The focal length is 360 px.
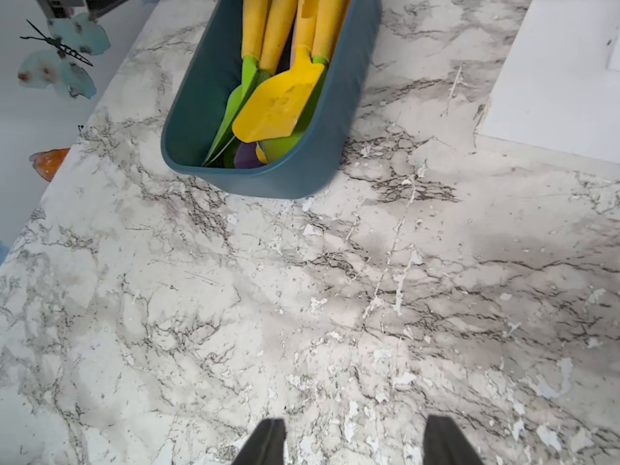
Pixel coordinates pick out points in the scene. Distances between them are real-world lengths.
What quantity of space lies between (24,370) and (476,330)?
1.523 ft

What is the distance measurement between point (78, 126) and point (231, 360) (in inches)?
20.30

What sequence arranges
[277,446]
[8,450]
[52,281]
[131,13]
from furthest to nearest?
[131,13] → [52,281] → [8,450] → [277,446]

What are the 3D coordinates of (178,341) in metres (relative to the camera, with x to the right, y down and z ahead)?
(-0.114, 0.090, 0.331)

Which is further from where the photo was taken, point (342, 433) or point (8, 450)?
point (8, 450)

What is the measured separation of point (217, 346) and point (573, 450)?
0.830ft

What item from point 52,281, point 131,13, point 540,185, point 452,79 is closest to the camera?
point 540,185

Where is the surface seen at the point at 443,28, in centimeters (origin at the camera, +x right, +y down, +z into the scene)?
(12.1, -17.1, 31.5)

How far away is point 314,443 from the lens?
0.795ft

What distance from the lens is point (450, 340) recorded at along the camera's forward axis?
223 millimetres

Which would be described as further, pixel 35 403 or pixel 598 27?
pixel 35 403

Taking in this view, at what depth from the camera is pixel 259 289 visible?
1.013 feet

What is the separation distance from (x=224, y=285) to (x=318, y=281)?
0.09 meters

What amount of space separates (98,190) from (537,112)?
19.17 inches

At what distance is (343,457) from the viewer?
0.755ft

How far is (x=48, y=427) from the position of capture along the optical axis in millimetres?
371

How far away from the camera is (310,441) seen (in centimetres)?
24.4

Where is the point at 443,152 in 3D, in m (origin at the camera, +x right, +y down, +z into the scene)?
(0.105, -0.058, 0.272)

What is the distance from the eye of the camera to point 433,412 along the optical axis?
8.42 inches

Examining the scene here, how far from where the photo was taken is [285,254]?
0.31 metres

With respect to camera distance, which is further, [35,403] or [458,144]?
[35,403]

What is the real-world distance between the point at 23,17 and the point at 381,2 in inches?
20.01

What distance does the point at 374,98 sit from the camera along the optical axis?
1.062 ft
